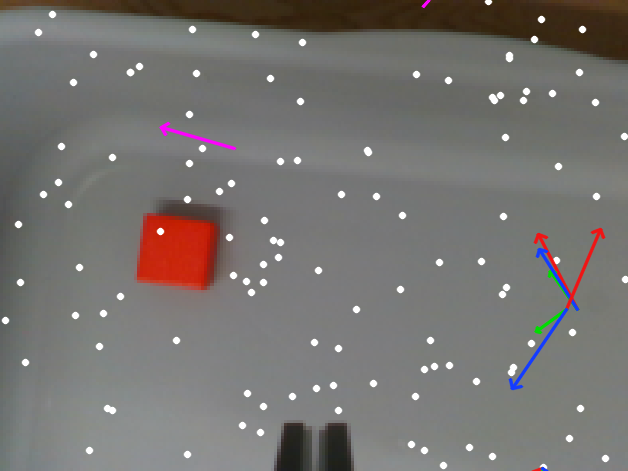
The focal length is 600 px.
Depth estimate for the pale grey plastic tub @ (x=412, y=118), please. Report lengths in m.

roughly 0.360 meters

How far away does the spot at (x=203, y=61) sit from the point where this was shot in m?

roughly 0.302 meters

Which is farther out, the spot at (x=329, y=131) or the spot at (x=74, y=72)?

the spot at (x=329, y=131)

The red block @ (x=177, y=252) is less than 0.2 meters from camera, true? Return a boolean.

false

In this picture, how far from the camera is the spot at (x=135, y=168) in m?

roughly 0.406 meters

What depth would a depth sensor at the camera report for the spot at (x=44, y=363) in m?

roughly 0.408 meters

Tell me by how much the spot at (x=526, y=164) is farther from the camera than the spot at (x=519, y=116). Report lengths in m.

roughly 0.060 meters

